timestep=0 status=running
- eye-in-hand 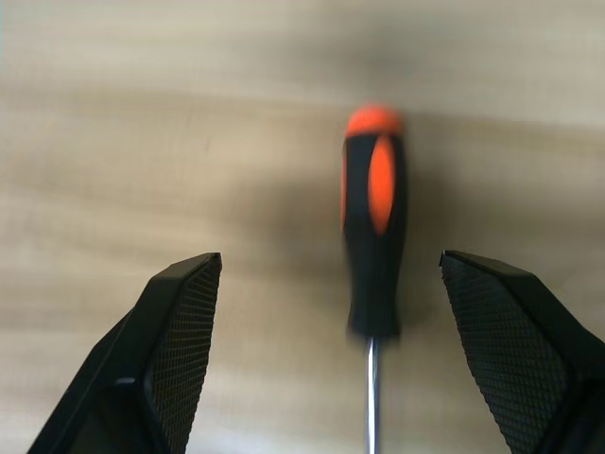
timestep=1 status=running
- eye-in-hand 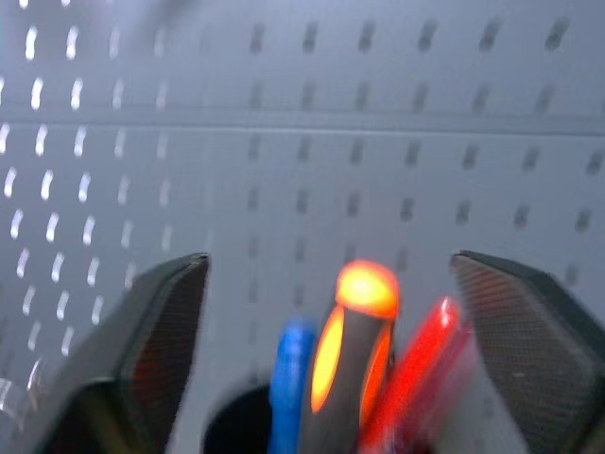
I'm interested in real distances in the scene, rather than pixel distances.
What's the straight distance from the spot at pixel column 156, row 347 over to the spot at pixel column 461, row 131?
~7.7 inches
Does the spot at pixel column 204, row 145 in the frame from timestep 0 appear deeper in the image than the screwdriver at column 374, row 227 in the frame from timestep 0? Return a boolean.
true
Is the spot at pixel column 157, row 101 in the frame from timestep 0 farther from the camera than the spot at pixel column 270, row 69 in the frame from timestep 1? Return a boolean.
false
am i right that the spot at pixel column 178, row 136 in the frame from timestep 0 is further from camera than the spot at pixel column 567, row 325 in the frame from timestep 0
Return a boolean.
true
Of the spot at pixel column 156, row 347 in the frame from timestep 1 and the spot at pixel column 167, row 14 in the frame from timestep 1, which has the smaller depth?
the spot at pixel column 156, row 347 in the frame from timestep 1
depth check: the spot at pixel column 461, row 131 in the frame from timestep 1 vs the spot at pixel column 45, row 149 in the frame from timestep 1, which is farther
the spot at pixel column 45, row 149 in the frame from timestep 1
